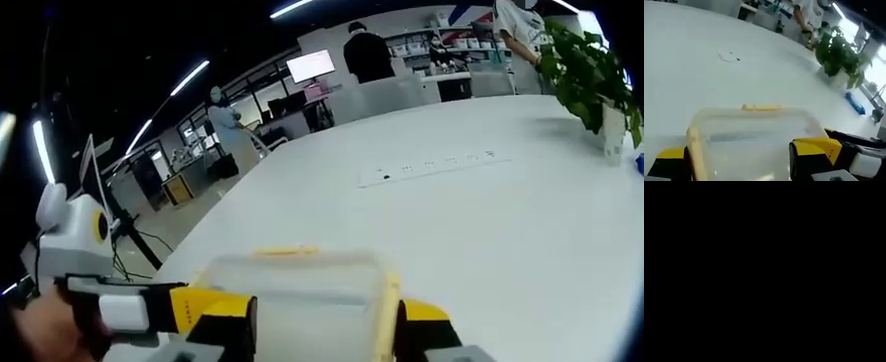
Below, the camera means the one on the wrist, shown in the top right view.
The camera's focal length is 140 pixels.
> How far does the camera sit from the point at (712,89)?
About 24.0cm.
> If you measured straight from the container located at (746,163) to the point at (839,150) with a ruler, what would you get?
It's about 11.4cm.
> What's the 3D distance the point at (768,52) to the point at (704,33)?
Somewhere around 27.3cm.
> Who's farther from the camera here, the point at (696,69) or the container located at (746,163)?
Farther: the point at (696,69)
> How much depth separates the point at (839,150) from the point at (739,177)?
Close to 3.6cm.
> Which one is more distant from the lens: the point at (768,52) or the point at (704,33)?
The point at (768,52) is the farther one.
